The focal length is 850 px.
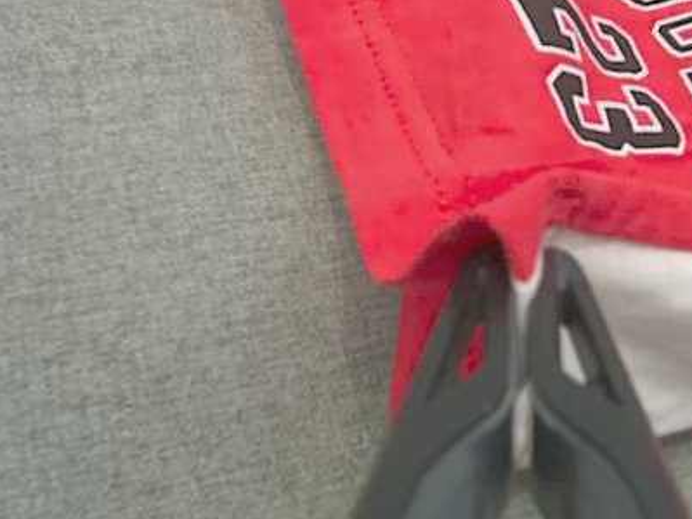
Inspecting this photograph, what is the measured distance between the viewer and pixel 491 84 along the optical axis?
0.136 meters

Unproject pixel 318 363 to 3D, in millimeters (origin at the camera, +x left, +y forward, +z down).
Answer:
(4, 131, 16)

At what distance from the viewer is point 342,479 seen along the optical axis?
0.125m

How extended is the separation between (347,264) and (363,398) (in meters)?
0.022

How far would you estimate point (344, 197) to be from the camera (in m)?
0.131

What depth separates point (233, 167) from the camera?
0.144 m

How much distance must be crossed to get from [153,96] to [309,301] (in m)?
0.045

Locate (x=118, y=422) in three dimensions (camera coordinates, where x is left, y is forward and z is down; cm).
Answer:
(3.1, 12.6, 2.3)

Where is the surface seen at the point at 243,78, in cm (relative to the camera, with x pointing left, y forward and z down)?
(1.7, 15.2, -3.1)

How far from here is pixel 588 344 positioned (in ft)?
0.292

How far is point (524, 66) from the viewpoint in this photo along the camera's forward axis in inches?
5.37

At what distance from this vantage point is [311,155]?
145 millimetres

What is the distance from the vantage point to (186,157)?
0.144m

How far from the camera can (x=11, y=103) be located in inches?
5.76
